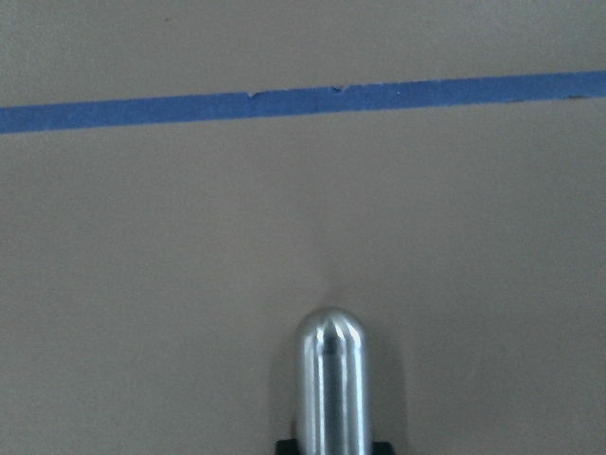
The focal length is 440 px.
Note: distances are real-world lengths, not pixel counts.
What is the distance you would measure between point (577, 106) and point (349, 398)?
0.442 ft

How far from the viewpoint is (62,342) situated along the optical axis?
0.522ft

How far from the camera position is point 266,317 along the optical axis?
15.9 cm

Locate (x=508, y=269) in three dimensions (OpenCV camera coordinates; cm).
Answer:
(7.5, 1.4, 16.0)

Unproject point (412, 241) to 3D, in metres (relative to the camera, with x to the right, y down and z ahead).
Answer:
(0.040, 0.004, 0.161)

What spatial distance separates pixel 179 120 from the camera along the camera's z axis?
16.3cm

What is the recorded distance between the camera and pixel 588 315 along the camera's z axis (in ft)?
0.52

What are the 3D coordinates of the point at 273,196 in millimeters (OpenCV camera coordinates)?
(-11, -12, 161)

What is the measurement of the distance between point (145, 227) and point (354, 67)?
0.319ft

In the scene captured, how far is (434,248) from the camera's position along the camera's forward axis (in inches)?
6.31

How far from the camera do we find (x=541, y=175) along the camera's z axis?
0.531ft

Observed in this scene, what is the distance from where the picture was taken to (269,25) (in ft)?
0.54

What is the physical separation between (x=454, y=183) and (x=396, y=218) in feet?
0.08

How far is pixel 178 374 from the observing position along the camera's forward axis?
0.520ft

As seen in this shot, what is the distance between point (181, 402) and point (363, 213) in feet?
0.31

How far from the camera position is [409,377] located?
6.20 inches

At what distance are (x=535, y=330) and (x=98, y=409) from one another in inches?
6.29

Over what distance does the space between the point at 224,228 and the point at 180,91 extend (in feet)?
0.18
